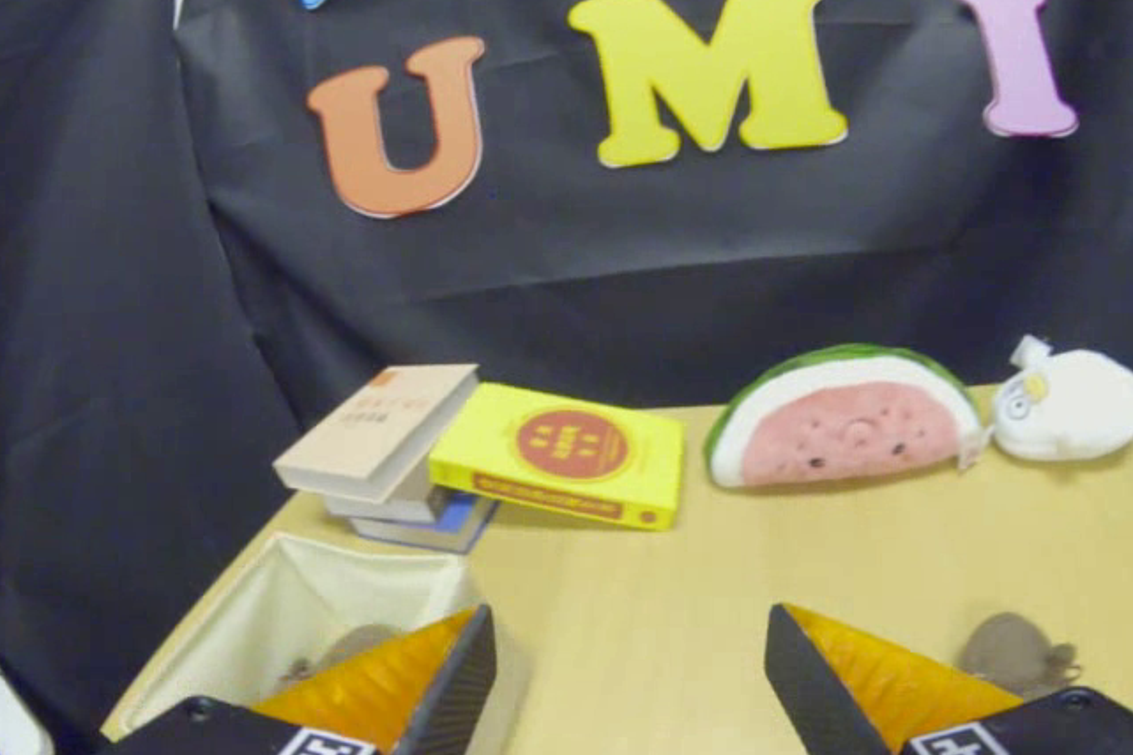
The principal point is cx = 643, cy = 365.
1. Give the position of the yellow book in the camera frame (x right, y down, z forward), in m.
-0.087, 0.111, 0.591
